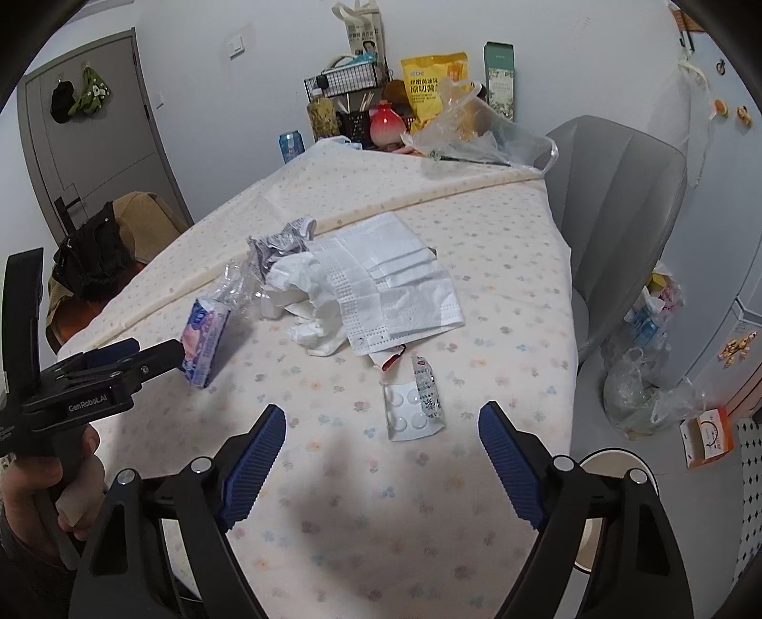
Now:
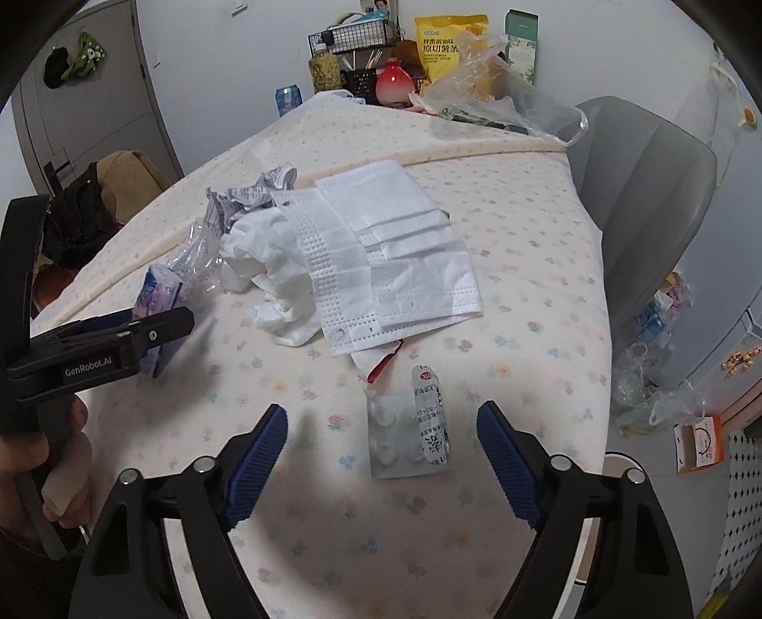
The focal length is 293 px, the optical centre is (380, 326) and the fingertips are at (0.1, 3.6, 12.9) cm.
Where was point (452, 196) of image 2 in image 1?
[440, 233]
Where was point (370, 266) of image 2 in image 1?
[379, 293]
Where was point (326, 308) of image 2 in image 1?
[350, 323]
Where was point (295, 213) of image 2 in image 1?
[324, 257]
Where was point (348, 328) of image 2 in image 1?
[366, 337]
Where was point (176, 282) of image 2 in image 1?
[226, 310]
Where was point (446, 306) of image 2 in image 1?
[436, 319]
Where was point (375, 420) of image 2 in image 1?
[389, 401]
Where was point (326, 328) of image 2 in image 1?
[351, 337]
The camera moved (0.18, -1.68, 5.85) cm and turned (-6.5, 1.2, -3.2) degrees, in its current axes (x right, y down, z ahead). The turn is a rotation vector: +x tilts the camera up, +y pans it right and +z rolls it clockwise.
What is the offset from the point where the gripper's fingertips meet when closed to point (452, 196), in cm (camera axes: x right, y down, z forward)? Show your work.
Match in image 1: (440, 233)
Lens distortion: too large to triangulate
Depth by eye ≈ 26.3 cm
Right of the camera ≈ 7.0 cm
Down from the camera ≈ -12.8 cm
Offset = (right, down, depth) − fingertips = (7.0, -12.8, 26.3) − (0.1, 3.6, 12.9) = (6.9, -16.4, 13.4) cm
Would closing now pinch that exact spot? no
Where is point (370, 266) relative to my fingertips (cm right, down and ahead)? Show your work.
Match in image 1: (379, 293)
Lens distortion: small
Corrected for the turn = (379, 293) rotated by (6.5, -1.2, 3.2) degrees = (376, 259)
Shift in y = 259 − 266 = -7 px, too small to triangulate
Depth by eye ≈ 14.2 cm
Right of the camera = (x − centre x) × depth / focal length = (370 − 380) × 14.2 / 293 = -0.5 cm
Down from the camera = (y − centre y) × depth / focal length = (266 − 326) × 14.2 / 293 = -2.9 cm
Offset = (right, down, depth) − fingertips = (-0.5, -2.9, 14.2) − (0.1, 3.6, 12.9) = (-0.6, -6.5, 1.3) cm
Would closing now pinch that exact spot? no
